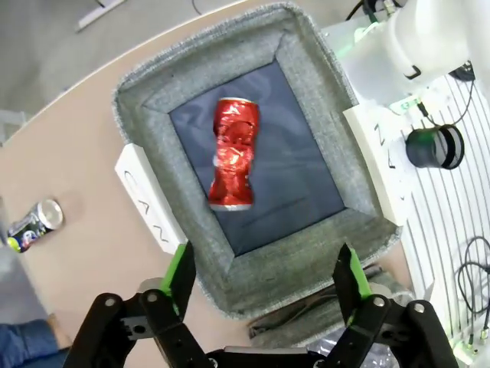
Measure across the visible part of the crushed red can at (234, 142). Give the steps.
Real size ≈ 12.7 cm
Endpoints: (230, 210), (238, 98)
Apparent size = √((238 − 230)² + (210 − 98)²) = 112 px
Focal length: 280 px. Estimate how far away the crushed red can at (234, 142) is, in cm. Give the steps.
Depth = focal length × real size / apparent size = 280 × 12.7 / 112 = 31.8 cm
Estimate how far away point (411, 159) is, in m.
0.489
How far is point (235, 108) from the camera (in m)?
0.304
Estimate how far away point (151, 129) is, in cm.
32.6
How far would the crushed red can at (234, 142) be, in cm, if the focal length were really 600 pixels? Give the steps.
Depth = focal length × real size / apparent size = 600 × 12.7 / 112 = 68.0 cm
